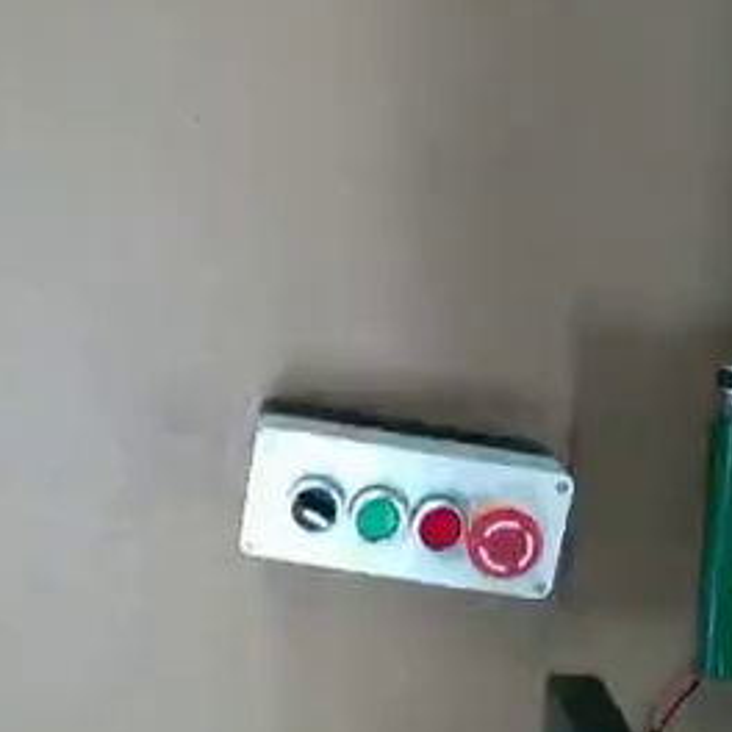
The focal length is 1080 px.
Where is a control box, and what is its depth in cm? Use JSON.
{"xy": [364, 494], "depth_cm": 56.2}
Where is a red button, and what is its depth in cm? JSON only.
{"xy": [506, 536], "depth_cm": 55.2}
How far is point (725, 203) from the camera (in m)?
0.610
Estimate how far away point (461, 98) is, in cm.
59.7
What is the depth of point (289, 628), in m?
0.653
